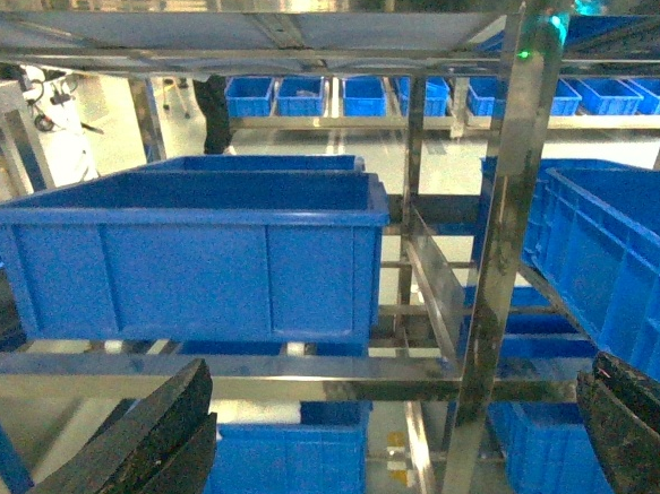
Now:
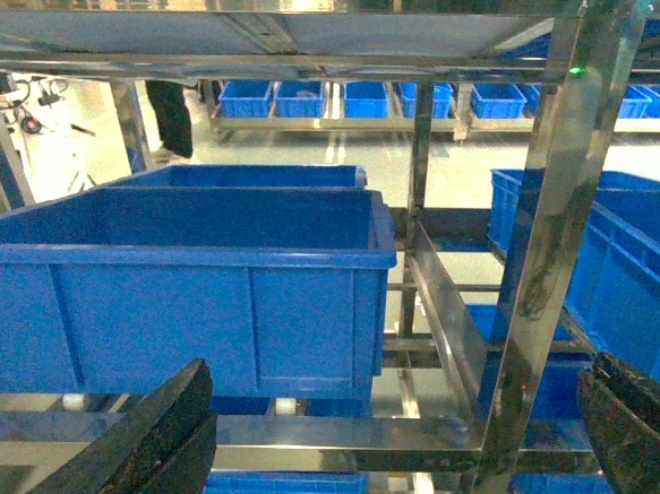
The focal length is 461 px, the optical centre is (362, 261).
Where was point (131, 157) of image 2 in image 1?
[147, 150]
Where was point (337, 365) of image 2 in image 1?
[340, 312]
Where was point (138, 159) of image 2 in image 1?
[153, 152]
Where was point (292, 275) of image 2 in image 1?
[301, 232]
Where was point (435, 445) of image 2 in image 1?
[422, 377]
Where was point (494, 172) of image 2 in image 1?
[482, 160]
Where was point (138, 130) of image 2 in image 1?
[154, 125]
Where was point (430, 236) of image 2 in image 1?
[425, 220]
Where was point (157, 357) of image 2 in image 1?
[186, 307]
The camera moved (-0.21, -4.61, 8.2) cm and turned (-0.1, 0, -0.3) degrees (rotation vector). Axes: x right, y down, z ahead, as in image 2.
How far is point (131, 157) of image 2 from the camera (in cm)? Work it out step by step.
In image 1: (147, 150)
Lens distortion: small
With the camera's turn undone = (147, 150) rotated by (0.1, 0, 0.3) degrees = (147, 148)
Disparity in x = 147 - 131 = 16 px
Pixels from centre = 147 - 362 = -215 px
Depth = (focal length * move right - pixels from centre * move ahead) / disparity = (461 * (-0.21) - (-215) * 8.2) / 16 = (-96.81 - (-1763)) / 16 = 1666.19 / 16 = 104.1 cm
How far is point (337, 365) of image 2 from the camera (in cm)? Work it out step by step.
In image 1: (340, 312)
Lens distortion: small
With the camera's turn undone = (340, 312) rotated by (0.1, 0, 0.3) degrees = (340, 311)
Disparity in y = 311 - 365 = -54 px
Pixels from centre = 311 - 261 = 50 px
Depth = (focal length * move down - pixels from centre * move ahead) / disparity = (461 * (-4.61) - 50 * 8.2) / (-54) = (-2125.21 - 410) / (-54) = -2535.21 / (-54) = 46.9 cm
